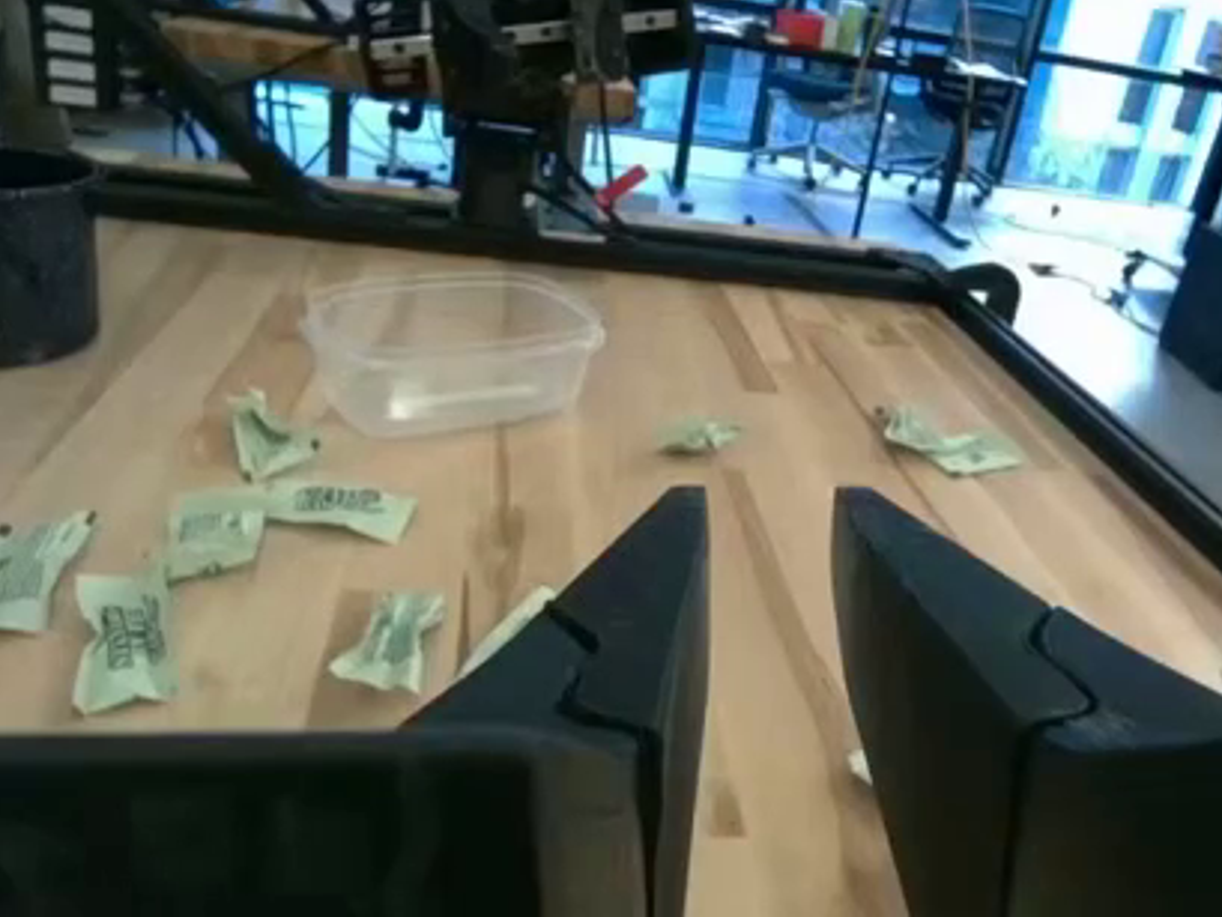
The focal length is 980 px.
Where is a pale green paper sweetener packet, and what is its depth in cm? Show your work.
Position in the image: (368, 512)
Opposite edges: (266, 492), (407, 520)
Apparent size = √((407 - 266)² + (520 - 492)²) = 144 px
Physical size ≈ 6.0 cm
Distance = focal length × physical size / apparent size = 980 × 6.0 / 144 = 40.8 cm
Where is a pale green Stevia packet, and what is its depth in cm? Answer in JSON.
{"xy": [383, 661], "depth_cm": 31.3}
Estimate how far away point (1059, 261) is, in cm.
462.4
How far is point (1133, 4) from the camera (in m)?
4.600
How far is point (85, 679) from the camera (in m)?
0.292
